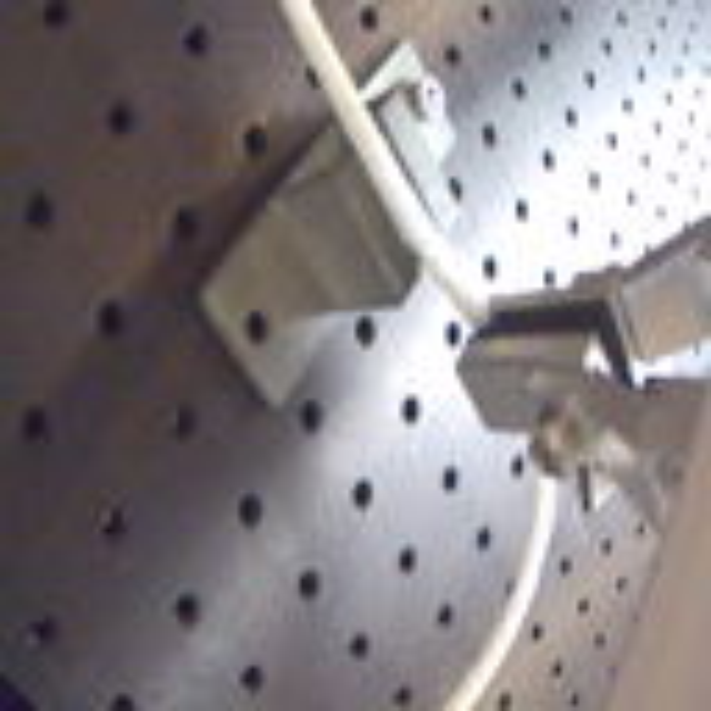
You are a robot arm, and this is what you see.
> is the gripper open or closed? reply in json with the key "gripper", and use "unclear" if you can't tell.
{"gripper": "unclear"}
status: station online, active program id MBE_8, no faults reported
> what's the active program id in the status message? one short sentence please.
the active program id is MBE_8.
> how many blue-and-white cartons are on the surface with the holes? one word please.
zero
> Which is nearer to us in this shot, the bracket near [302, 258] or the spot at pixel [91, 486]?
The nearer one is the spot at pixel [91, 486].
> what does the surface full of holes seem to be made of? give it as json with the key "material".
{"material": "metal"}
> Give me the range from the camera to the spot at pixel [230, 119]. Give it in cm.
Roughly 13.7 centimeters from the viewpoint.
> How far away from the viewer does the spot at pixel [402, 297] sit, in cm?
I'd say 13.3 centimeters.
